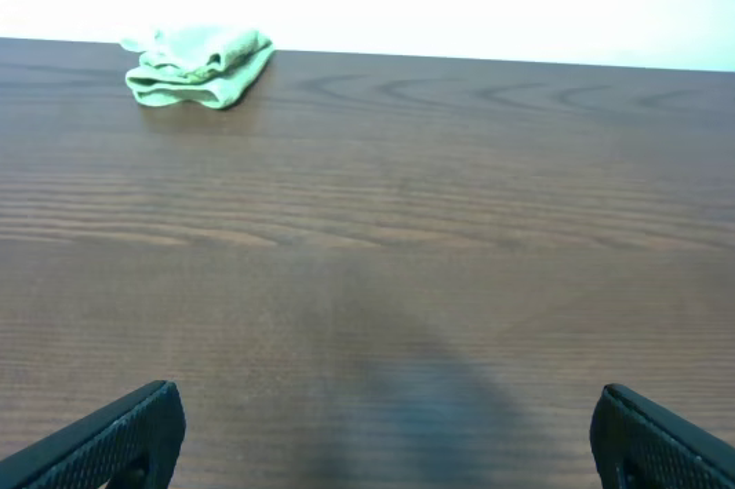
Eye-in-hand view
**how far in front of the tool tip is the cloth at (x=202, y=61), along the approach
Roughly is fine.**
It's 15in.

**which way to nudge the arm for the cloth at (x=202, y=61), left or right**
Confirmed: left.

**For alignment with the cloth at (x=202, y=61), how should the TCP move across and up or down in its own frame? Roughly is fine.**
Shift 7in to the left and 2in up.

